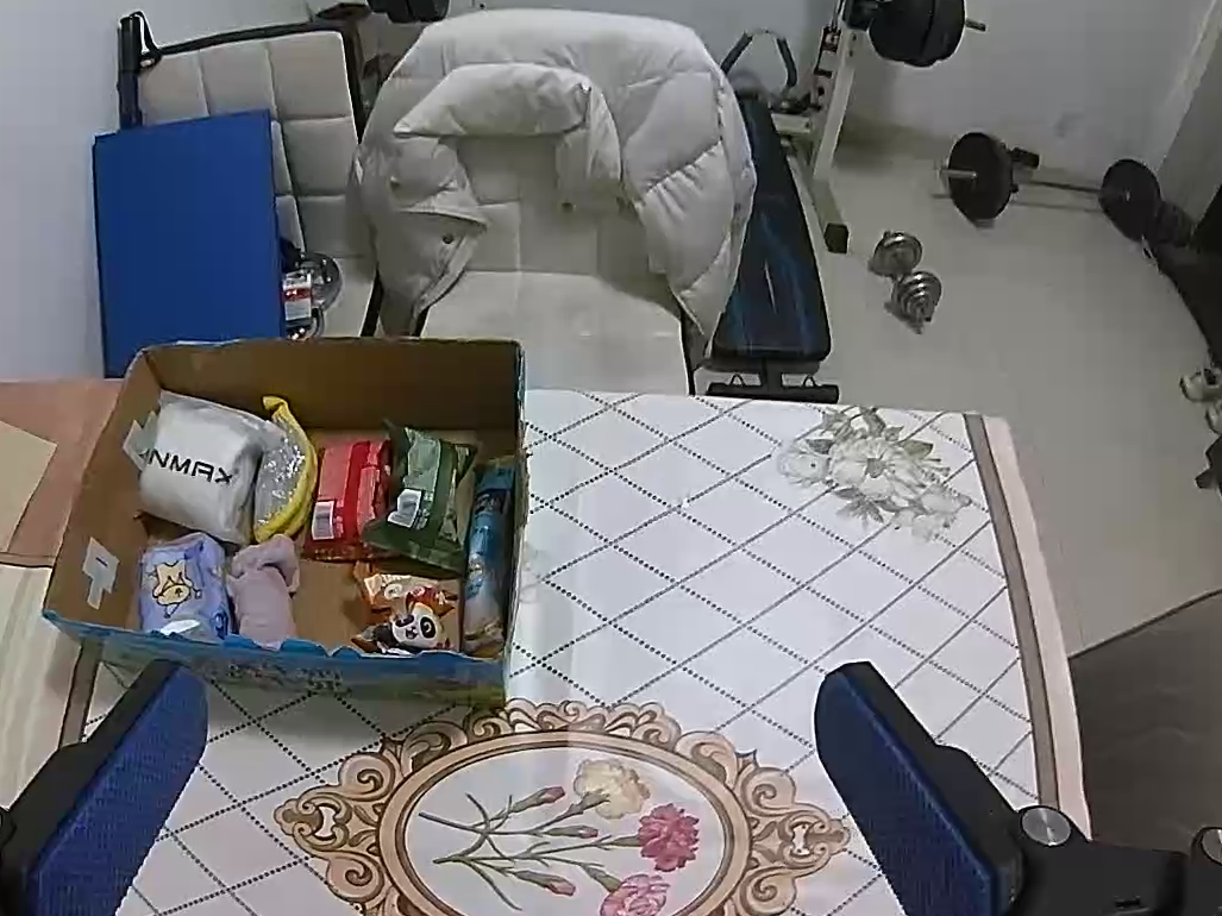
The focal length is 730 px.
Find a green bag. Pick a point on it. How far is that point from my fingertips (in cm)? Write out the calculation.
Where the fingertips would meet: at (515, 658), depth ≈ 12.9 cm
Green bag: at (425, 515), depth ≈ 51.9 cm
Forward = object depth - fingertip depth = 51.9 - 12.9 = 39.0 cm
Right of the fingertips ≈ -6.1 cm
Down from the fingertips ≈ 0.5 cm
Total distance = √(forward² + right² + down²) = √(39.0² + (-6.1)² + 0.5²) = 39.5 cm
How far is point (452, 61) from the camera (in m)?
0.896
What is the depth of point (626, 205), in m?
1.023
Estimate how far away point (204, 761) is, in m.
0.478
